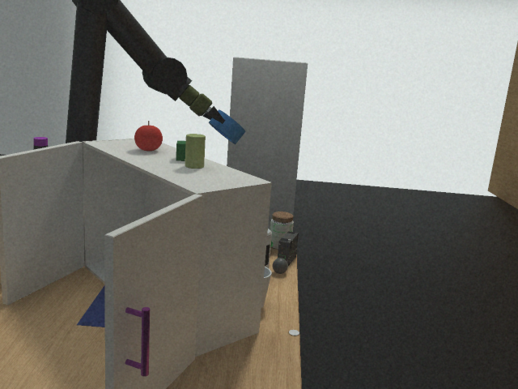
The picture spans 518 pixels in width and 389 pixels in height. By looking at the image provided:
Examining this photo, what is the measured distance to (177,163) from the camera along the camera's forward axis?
3.495 feet

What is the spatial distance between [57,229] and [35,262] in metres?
0.087

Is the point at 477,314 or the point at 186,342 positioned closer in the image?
the point at 186,342

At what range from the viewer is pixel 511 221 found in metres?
4.879

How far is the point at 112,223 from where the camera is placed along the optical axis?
1298 millimetres

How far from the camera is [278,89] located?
3.336m

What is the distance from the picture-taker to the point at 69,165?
1.173 meters

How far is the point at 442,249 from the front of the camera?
4037 mm

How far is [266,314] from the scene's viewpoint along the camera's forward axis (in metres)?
1.126

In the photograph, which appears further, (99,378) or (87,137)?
(87,137)

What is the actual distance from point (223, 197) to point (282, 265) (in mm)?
460

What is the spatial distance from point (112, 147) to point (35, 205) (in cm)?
20.2

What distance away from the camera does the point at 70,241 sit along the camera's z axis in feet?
3.998

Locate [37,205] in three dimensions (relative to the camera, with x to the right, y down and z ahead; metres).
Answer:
(-0.466, 0.023, 1.106)

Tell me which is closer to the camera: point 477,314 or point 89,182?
point 89,182

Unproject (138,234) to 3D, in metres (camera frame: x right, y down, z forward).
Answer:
(-0.162, 0.054, 0.707)

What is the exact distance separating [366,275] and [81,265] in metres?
2.492

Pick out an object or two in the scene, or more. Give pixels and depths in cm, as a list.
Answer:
- ball (280, 266): 131.2 cm
- jar (280, 226): 146.2 cm
